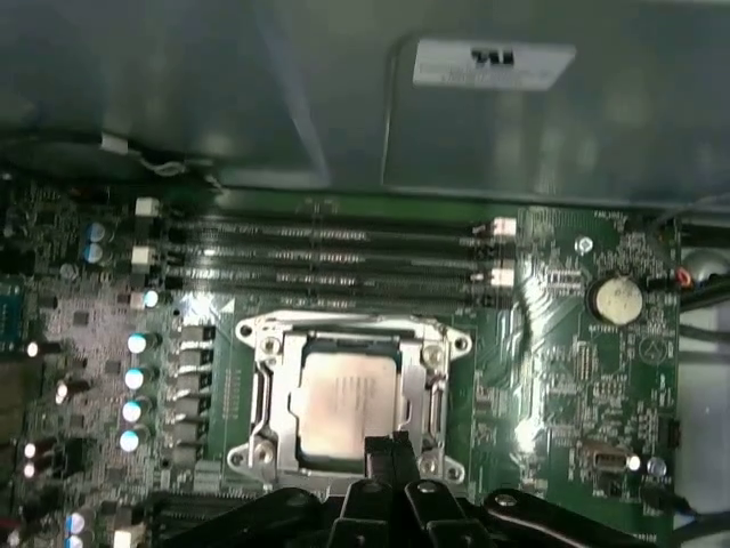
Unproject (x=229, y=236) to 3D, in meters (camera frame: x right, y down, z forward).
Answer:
(-0.058, -0.018, 0.199)

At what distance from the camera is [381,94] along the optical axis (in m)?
0.108

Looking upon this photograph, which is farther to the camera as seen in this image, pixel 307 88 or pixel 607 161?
pixel 607 161

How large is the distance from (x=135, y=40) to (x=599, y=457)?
8.23 inches

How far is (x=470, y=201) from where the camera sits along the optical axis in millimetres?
198

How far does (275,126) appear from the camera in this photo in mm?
135

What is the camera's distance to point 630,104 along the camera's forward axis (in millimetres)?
104

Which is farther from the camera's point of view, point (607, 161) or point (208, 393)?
point (208, 393)

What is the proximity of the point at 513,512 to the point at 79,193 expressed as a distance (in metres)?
0.209

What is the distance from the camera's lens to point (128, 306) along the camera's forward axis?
0.200m

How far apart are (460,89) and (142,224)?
143 mm

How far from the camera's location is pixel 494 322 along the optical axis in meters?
0.198

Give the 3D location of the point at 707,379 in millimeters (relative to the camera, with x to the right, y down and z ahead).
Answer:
(162, 47, 210)

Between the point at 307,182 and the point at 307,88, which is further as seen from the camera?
the point at 307,182

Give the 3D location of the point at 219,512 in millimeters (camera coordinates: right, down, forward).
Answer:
(-60, 98, 190)

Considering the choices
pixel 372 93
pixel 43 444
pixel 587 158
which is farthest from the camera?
pixel 43 444

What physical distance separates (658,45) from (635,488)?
0.187 meters

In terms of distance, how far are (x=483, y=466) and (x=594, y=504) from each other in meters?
0.051

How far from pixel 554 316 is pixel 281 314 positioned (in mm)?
120

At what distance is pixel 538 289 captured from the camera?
0.652 feet

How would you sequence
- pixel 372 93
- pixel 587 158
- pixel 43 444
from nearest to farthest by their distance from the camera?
1. pixel 372 93
2. pixel 587 158
3. pixel 43 444

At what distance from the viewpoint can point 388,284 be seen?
197 mm

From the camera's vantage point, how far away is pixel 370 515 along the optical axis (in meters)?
0.095
